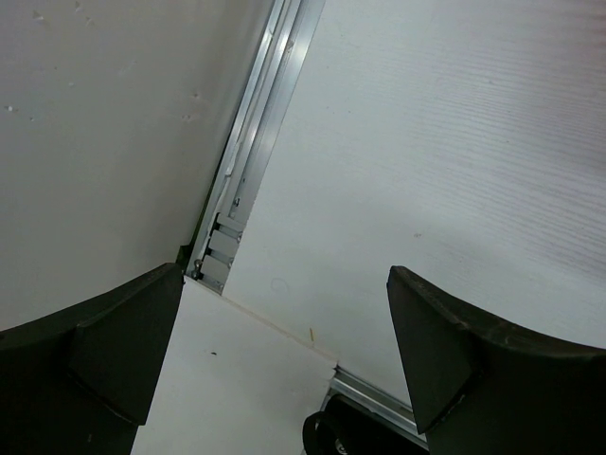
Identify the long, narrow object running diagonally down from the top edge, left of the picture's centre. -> It is a silver metal rail or frame.
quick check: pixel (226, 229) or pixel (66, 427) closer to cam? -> pixel (66, 427)
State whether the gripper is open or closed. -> It is open.
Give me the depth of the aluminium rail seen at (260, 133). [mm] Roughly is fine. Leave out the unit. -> 383
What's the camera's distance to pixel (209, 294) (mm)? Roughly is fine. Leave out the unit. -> 380
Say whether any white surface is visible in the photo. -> Yes, there is.
